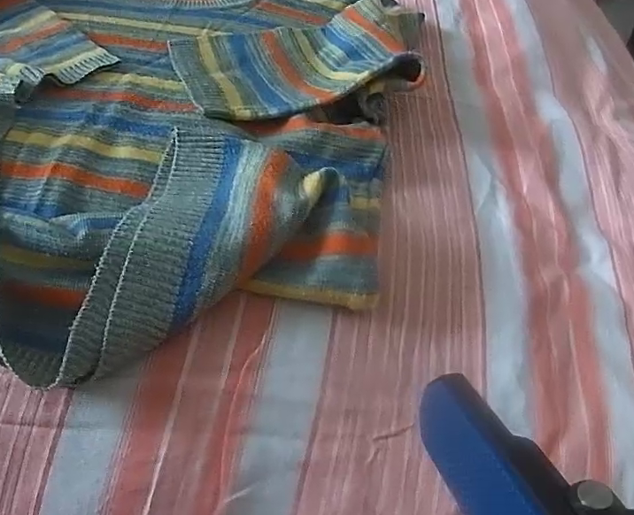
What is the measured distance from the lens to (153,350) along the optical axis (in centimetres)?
23.1

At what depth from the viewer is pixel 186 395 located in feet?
0.738

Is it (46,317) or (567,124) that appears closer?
(46,317)

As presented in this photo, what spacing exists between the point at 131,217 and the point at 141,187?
3.4 cm

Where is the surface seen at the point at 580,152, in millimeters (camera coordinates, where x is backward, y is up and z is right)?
(-372, 72, 203)

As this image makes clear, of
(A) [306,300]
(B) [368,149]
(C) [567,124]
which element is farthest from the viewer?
(C) [567,124]

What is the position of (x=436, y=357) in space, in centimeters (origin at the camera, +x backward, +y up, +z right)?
(-26.0, -4.8, 5.9)

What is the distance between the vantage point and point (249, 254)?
24.2cm

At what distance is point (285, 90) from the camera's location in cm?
34.2

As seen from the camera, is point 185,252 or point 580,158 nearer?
point 185,252

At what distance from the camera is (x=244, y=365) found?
237mm

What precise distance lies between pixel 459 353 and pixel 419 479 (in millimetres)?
66

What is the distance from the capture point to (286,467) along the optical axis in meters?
0.220

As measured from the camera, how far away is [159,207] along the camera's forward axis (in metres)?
0.248

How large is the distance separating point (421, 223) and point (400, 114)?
0.095 meters

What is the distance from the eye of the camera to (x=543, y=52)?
444mm

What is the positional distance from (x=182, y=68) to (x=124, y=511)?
0.902 ft

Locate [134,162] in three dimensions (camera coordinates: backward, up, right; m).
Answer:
(-0.279, 0.051, -0.098)

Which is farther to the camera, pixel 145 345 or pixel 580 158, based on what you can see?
pixel 580 158

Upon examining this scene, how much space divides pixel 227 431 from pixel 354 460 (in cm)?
5.7

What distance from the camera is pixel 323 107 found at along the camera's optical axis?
13.04 inches

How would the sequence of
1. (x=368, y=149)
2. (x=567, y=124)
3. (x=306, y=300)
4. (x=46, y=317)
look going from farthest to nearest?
(x=567, y=124)
(x=368, y=149)
(x=306, y=300)
(x=46, y=317)

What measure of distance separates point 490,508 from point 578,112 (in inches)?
15.70
